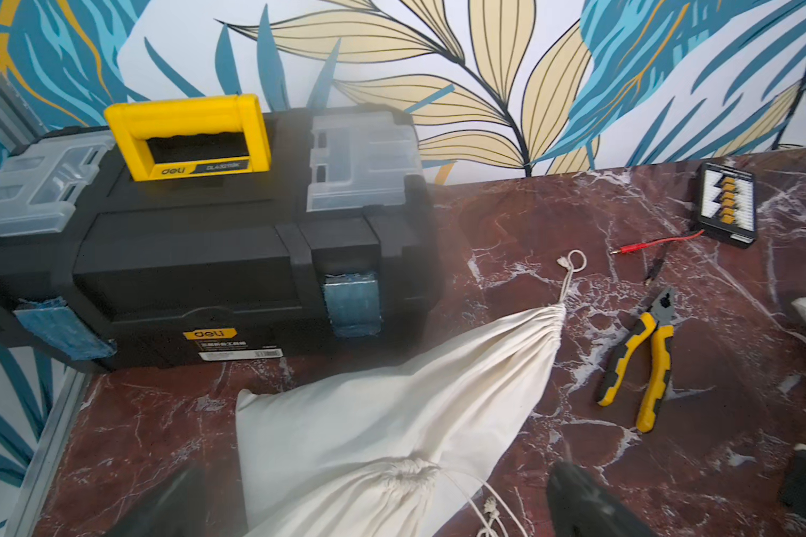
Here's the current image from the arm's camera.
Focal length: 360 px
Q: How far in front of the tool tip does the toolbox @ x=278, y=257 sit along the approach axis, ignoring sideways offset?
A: 18.9 cm
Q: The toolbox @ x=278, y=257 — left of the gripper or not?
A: yes
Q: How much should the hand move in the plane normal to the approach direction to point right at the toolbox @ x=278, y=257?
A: 7.4 cm to the left, then 2.5 cm down
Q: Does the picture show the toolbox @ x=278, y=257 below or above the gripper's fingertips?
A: above
